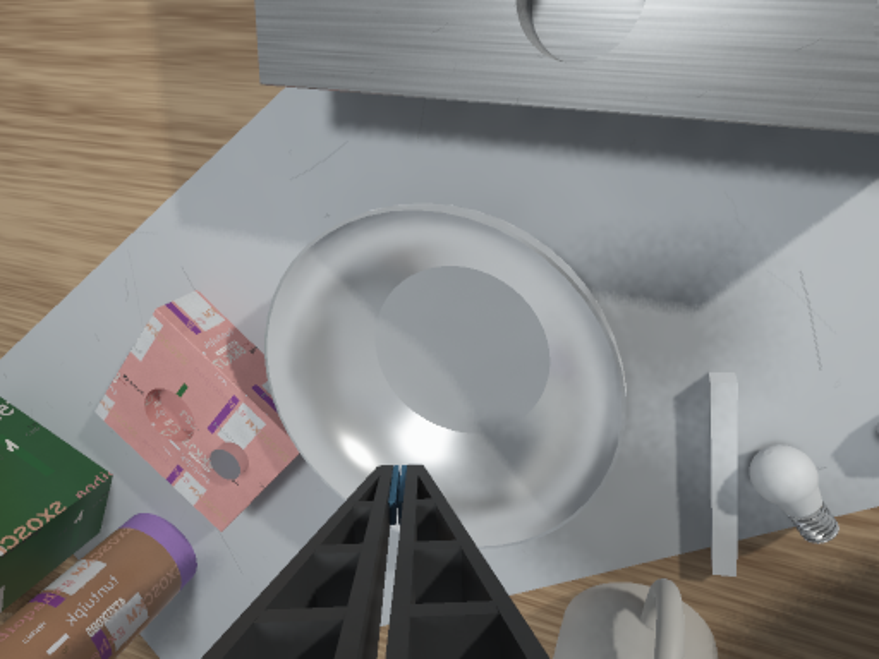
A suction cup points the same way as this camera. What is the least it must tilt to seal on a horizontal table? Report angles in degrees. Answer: 30°
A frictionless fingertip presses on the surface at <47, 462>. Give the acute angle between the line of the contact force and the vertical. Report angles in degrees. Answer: 90°
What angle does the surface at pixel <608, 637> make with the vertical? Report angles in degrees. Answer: 2°
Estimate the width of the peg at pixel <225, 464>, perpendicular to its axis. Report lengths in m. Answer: 0.018 metres
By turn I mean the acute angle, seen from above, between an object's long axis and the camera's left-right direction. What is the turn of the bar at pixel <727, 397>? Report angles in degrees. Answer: 80°
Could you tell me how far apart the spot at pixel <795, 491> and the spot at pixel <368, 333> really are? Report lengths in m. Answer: 0.183 metres
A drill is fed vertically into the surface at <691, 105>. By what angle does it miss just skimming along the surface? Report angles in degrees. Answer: 90°
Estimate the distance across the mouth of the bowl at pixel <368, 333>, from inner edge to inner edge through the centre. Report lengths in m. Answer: 0.145 metres
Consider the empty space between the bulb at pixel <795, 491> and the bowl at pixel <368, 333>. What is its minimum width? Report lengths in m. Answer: 0.056 metres
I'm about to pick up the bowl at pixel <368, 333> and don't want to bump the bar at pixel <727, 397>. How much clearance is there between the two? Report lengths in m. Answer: 0.037 metres
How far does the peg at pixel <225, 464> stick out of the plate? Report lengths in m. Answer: 0.007 metres
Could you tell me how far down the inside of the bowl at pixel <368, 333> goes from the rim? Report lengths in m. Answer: 0.040 metres
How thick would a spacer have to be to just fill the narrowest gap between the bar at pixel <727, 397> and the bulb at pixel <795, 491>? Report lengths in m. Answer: 0.004 metres
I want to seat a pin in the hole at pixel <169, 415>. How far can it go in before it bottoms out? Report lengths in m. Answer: 0.011 metres
